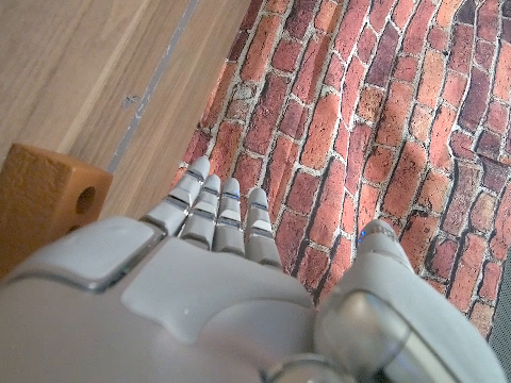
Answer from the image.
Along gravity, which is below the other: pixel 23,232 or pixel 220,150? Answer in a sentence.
The one that's lower is pixel 23,232.
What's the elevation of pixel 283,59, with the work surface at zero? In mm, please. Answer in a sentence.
Measured up from the work surface, pixel 283,59 is at 137 mm.
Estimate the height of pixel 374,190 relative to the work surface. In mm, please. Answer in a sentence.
Pixel 374,190 is 474 mm above the work surface.
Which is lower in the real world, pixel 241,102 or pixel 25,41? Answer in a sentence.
The one that's lower is pixel 25,41.
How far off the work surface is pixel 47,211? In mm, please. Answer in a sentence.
Relative to the work surface, the height of pixel 47,211 is 33 mm.
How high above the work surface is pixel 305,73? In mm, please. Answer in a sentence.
Measured up from the work surface, pixel 305,73 is at 197 mm.
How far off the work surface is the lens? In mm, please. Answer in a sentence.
The camera is 135 mm above the work surface.
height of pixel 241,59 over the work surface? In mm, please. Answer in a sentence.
Pixel 241,59 is 38 mm above the work surface.
